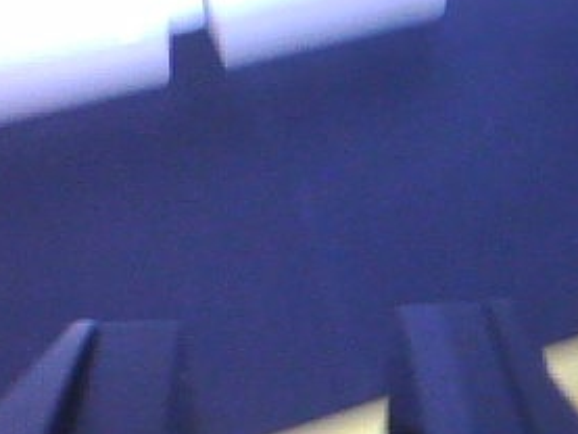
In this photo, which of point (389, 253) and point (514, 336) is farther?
point (389, 253)

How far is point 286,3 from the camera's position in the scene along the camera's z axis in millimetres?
507

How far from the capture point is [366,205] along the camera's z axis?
483 mm

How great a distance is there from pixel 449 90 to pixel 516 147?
0.048 metres

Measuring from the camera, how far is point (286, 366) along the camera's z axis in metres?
0.427

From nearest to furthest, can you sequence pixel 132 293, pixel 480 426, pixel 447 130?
1. pixel 480 426
2. pixel 132 293
3. pixel 447 130

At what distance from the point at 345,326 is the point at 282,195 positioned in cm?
7.6

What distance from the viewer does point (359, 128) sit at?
513mm

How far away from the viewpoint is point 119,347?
0.108 metres

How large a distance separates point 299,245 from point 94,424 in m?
0.369

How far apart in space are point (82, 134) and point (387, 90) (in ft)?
0.516

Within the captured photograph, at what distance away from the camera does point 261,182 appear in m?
0.488

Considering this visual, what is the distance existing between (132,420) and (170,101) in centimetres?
43.1

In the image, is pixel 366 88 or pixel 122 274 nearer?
pixel 122 274

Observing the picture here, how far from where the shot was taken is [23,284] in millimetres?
446

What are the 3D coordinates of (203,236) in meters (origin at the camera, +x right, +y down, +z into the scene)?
(-0.039, 0.009, 0.467)

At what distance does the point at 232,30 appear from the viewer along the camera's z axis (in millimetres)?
518

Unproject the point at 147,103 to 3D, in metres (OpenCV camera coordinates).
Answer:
(-0.072, -0.058, 0.519)

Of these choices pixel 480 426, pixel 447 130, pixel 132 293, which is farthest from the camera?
pixel 447 130

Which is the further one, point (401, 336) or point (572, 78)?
point (572, 78)

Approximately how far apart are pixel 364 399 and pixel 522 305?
85 mm

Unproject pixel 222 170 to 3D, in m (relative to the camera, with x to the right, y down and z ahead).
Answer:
(-0.032, -0.022, 0.492)

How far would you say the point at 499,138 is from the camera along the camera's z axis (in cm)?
51.3
